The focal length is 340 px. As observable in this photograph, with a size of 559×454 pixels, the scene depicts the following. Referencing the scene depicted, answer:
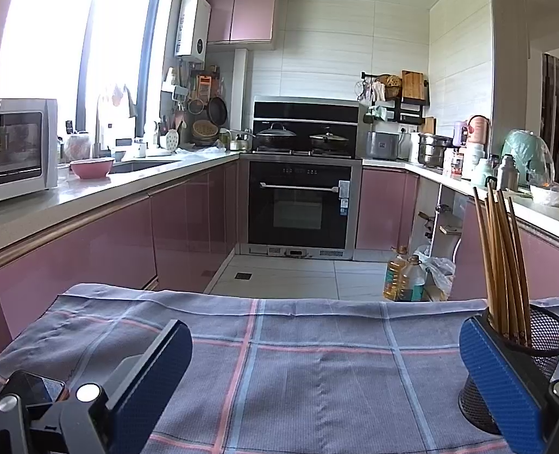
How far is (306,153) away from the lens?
2.500 metres

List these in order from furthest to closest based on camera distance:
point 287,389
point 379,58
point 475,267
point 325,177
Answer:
point 379,58, point 325,177, point 475,267, point 287,389

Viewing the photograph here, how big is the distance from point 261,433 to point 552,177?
1.864m

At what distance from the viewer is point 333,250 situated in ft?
8.451

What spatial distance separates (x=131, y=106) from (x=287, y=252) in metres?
1.637

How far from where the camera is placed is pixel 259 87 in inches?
111.84

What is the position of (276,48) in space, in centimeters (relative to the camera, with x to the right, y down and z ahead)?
(-7.2, -160.6, 272.6)

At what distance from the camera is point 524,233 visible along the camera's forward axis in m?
0.840

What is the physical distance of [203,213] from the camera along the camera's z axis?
180.3 cm

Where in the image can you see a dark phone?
(34, 391)

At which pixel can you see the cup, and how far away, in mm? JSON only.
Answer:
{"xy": [546, 353], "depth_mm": 177}

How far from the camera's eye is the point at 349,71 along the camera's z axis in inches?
106.78

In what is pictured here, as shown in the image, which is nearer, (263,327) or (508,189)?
(263,327)

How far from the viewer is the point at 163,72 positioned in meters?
2.169

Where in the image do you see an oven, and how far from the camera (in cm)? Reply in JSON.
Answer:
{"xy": [303, 206], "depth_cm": 250.8}

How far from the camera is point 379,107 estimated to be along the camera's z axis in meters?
2.696

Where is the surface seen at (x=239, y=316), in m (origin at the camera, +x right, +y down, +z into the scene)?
(-0.053, 0.114, 0.417)

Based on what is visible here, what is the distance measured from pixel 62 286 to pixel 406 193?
2253 millimetres

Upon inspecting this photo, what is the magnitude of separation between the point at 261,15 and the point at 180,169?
1.851 meters

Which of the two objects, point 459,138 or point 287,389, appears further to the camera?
point 459,138
